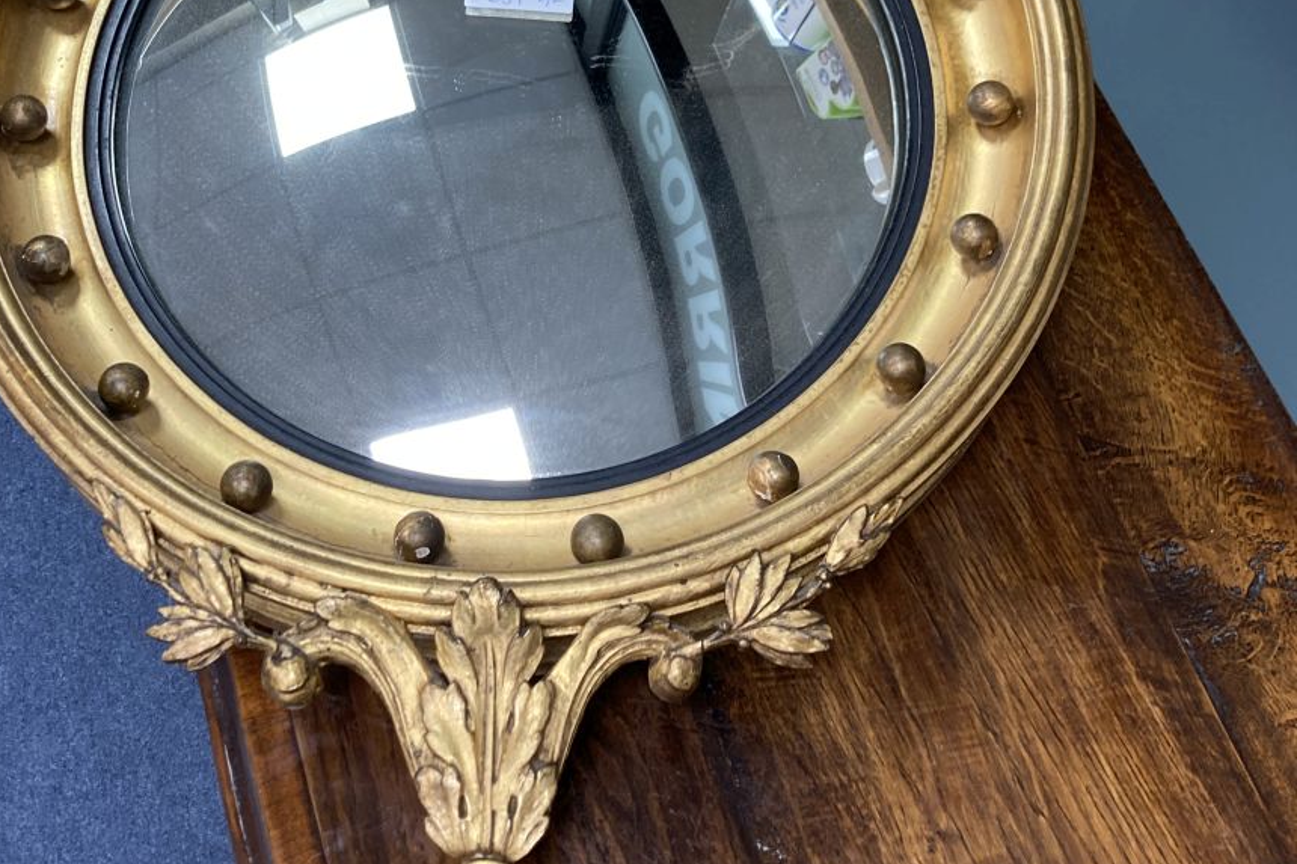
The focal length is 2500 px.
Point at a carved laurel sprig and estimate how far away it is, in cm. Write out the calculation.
Pixel: (791, 593)
Edges: (709, 649), (905, 502)
Size in the image = √((905 − 709)² + (649 − 502)²) = 245 px
Real size ≈ 10.4 cm
Distance from the camera = focal length × real size / size in the image = 2500 × 10.4 / 245 = 106.1 cm
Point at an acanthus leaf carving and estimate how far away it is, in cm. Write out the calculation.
Pixel: (481, 685)
Edges: (168, 655), (825, 649)
Size in the image = √((825 − 168)² + (655 − 649)²) = 657 px
Real size ≈ 27.5 cm
Distance from the camera = focal length × real size / size in the image = 2500 × 27.5 / 657 = 104.6 cm
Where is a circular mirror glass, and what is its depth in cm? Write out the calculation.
Pixel: (505, 125)
Edges: (89, 156), (928, 101)
Size in the image = √((928 − 89)² + (156 − 101)²) = 841 px
Real size ≈ 41.5 cm
Distance from the camera = focal length × real size / size in the image = 2500 × 41.5 / 841 = 123.4 cm
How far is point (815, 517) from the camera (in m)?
1.076
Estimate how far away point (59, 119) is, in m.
1.221
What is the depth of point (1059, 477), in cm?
117.0
